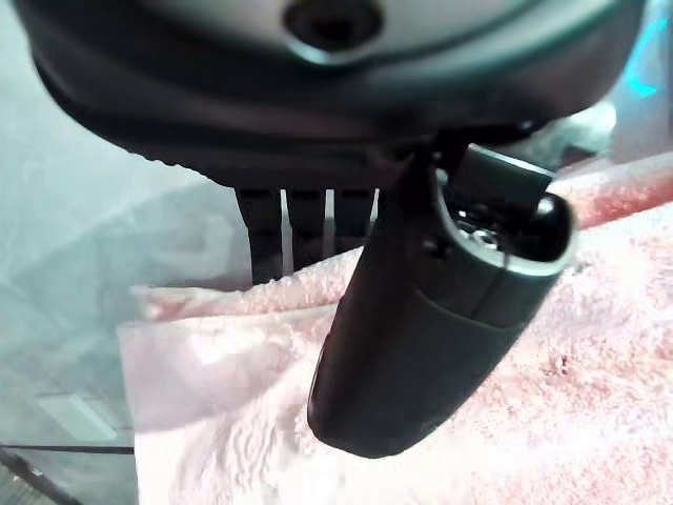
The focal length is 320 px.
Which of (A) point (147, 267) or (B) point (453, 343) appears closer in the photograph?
(B) point (453, 343)

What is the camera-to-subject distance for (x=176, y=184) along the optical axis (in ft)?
0.764

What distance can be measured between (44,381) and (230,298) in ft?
1.509

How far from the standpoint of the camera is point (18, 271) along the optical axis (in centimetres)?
32.4

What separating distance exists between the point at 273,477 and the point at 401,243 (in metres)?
0.167

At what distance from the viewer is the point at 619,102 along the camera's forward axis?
145mm

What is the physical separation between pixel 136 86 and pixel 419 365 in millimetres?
71

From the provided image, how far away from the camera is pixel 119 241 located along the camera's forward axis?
27.4 cm

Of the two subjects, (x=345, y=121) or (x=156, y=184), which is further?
(x=156, y=184)

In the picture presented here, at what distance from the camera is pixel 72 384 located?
0.428 m

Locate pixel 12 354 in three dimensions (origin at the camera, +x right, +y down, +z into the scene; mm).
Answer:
(-443, 121, 421)

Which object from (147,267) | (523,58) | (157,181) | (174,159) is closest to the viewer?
(523,58)

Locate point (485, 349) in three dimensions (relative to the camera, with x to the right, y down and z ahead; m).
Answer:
(0.028, 0.016, 0.061)

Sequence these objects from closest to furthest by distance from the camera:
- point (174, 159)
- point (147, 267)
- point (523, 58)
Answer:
point (523, 58) < point (174, 159) < point (147, 267)

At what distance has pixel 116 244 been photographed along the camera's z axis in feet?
0.905

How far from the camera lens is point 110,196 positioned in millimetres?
250

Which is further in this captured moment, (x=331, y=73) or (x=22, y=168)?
(x=22, y=168)

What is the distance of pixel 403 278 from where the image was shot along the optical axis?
0.061m

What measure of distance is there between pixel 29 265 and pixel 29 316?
0.295 feet

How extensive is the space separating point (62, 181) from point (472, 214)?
31.9 cm

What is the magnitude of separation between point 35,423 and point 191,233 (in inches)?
22.42

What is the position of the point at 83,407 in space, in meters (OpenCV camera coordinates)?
(-0.372, 0.208, 0.458)

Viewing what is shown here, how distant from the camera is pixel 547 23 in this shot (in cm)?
4.0
